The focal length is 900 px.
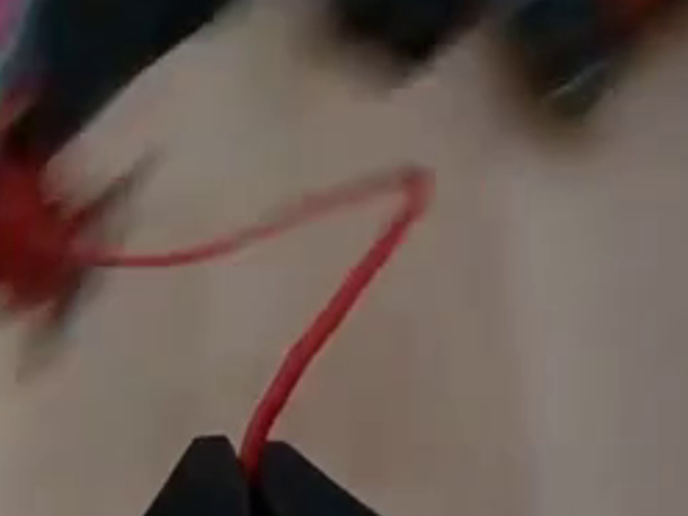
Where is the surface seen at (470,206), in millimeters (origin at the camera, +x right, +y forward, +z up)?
(54, 422, 22)

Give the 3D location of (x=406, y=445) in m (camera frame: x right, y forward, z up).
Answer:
(0.023, 0.351, -0.072)

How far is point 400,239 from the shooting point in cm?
41.2

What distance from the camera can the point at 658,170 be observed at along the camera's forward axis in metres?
0.43

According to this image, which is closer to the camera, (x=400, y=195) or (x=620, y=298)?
(x=620, y=298)

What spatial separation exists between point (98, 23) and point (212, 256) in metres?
0.18

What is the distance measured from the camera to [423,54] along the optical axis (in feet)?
0.92

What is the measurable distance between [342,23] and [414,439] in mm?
159

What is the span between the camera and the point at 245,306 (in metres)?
0.40

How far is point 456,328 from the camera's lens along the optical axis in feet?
1.25

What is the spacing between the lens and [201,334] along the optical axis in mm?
387

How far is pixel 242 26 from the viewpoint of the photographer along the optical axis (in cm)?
51.4

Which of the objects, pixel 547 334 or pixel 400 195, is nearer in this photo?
pixel 547 334

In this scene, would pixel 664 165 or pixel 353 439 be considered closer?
pixel 353 439

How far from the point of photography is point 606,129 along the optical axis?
445 mm

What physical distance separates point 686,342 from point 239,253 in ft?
0.61

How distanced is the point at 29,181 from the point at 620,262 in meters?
0.26
